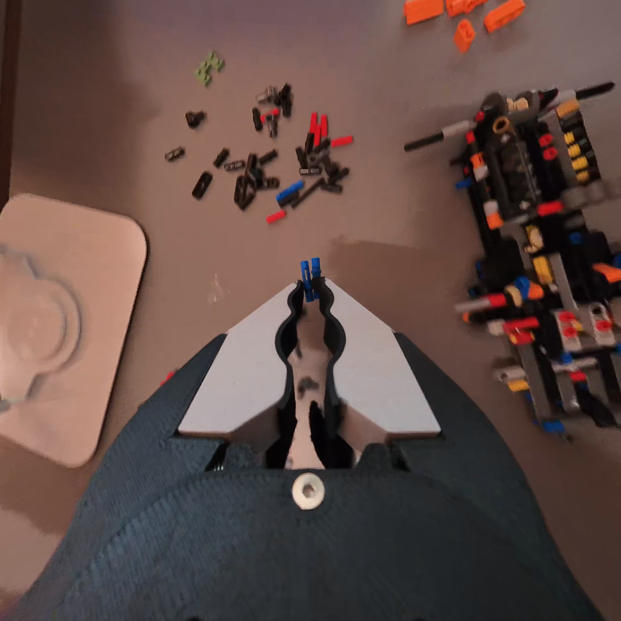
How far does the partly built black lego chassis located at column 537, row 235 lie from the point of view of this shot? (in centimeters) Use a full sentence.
Seen from the camera, the partly built black lego chassis located at column 537, row 235 lies at a depth of 15.9 centimetres.
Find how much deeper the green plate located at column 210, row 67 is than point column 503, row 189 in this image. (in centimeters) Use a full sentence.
The distance from the camera to the green plate located at column 210, row 67 exceeds that to point column 503, row 189 by 6.7 centimetres.
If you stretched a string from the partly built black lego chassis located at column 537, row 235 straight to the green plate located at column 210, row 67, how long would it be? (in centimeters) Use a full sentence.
The partly built black lego chassis located at column 537, row 235 and the green plate located at column 210, row 67 sit about 27.9 centimetres from each other.
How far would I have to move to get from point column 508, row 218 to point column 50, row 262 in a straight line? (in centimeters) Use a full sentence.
The actual distance between point column 508, row 218 and point column 50, row 262 is close to 36.6 centimetres.
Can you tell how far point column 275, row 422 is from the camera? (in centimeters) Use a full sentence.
Along the camera's viewing axis, point column 275, row 422 is 7.0 centimetres out.
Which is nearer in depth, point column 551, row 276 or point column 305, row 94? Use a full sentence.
In the comparison between point column 551, row 276 and point column 305, row 94, the closer to the camera is point column 551, row 276.
